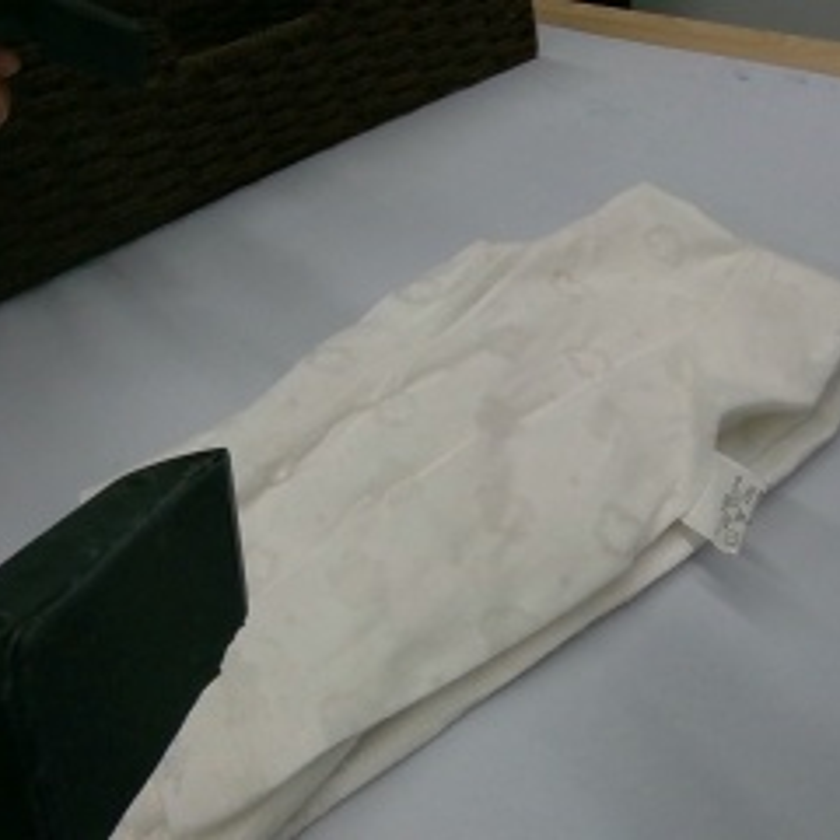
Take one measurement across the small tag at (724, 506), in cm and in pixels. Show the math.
True span ~ 2.0 cm
Edge pixels: (710, 537), (744, 468)
Span in pixels = sqrt((744 - 710)**2 + (537 - 468)**2) = 77 px
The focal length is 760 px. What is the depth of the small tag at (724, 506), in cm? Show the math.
Distance = focal length * true span / span in pixels = 760 * 2.0 / 77 = 19.7 cm
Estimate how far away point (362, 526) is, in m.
0.204
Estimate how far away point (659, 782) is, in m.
0.164
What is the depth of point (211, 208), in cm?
42.1
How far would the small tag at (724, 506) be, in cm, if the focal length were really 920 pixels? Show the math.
Distance = focal length * true span / span in pixels = 920 * 2.0 / 77 = 23.9 cm
